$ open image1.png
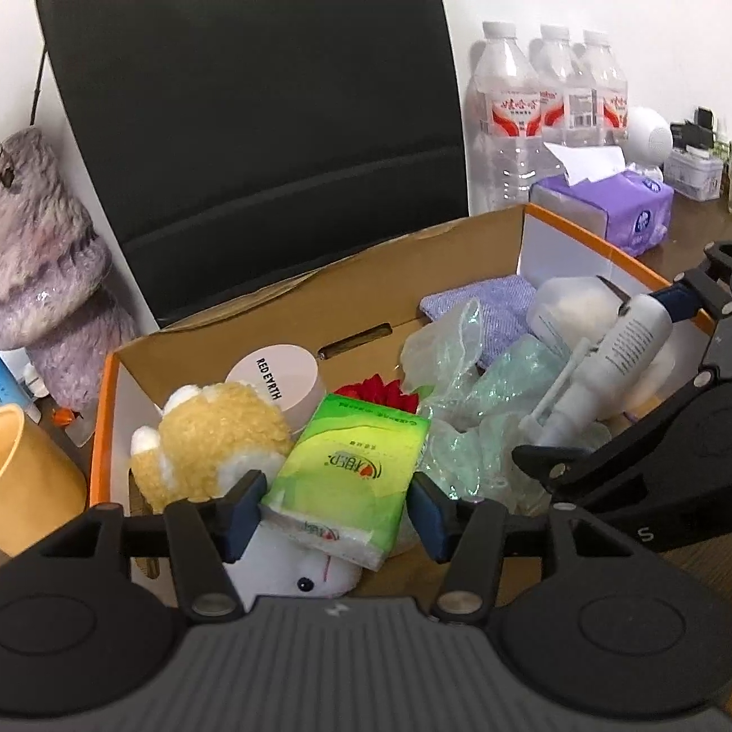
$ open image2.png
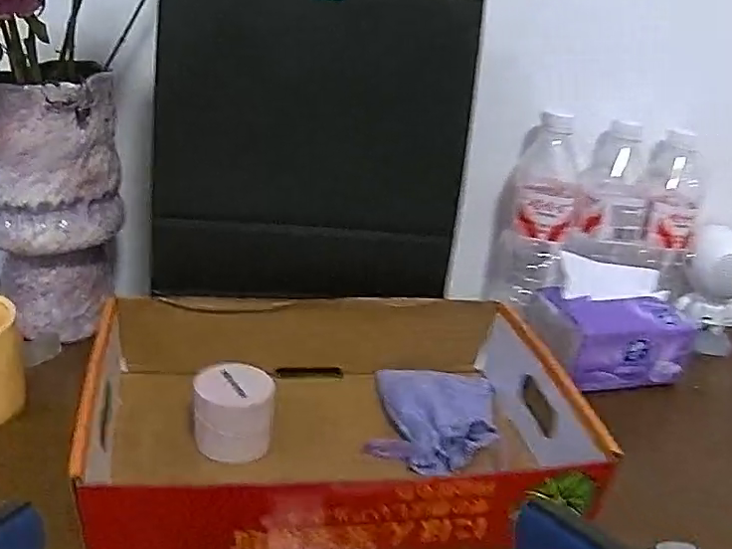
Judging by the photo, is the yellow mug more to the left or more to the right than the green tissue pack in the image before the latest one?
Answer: left
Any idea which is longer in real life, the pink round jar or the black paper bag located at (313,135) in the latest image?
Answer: the black paper bag
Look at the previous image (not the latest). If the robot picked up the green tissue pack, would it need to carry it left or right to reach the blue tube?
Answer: left
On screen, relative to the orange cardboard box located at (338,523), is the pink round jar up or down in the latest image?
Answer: up
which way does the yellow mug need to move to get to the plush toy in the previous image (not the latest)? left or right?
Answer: right
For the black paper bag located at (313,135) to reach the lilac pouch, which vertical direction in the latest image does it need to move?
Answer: down
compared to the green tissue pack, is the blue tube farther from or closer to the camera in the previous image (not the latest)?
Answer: farther
